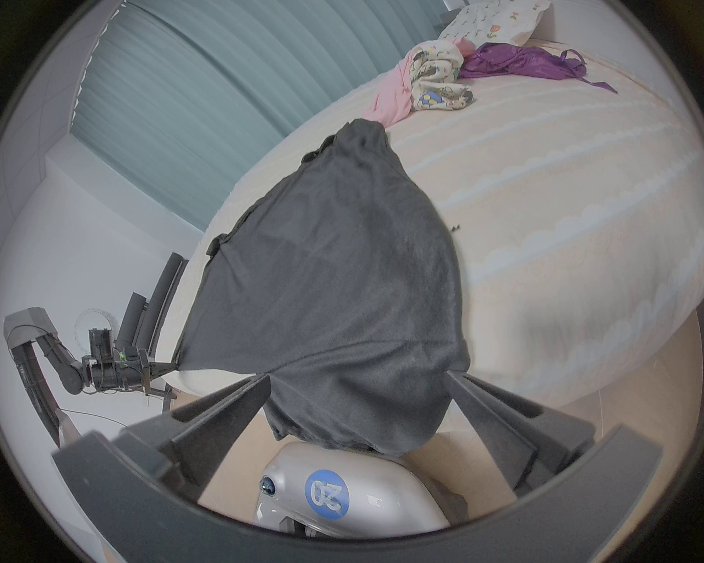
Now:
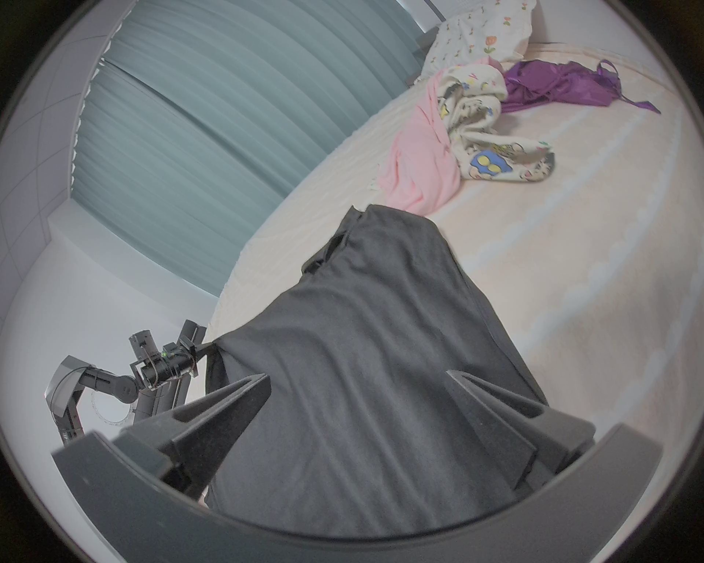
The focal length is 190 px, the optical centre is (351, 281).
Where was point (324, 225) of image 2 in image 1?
[317, 145]
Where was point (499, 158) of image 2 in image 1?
[437, 96]
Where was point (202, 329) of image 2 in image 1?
[185, 263]
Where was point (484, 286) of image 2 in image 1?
[402, 151]
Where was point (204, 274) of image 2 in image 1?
[194, 209]
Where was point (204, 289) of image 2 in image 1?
[193, 225]
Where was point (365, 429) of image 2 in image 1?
[318, 223]
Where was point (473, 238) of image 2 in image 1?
[405, 134]
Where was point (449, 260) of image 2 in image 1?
[386, 141]
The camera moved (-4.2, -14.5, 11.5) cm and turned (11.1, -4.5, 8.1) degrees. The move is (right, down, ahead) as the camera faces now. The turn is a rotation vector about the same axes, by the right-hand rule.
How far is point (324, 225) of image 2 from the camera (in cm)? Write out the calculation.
In image 1: (317, 145)
Lens distortion: too large to triangulate
Estimated depth ≈ 41.1 cm
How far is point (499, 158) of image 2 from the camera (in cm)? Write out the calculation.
In image 1: (437, 96)
Lens distortion: too large to triangulate
Estimated depth ≈ 15.2 cm
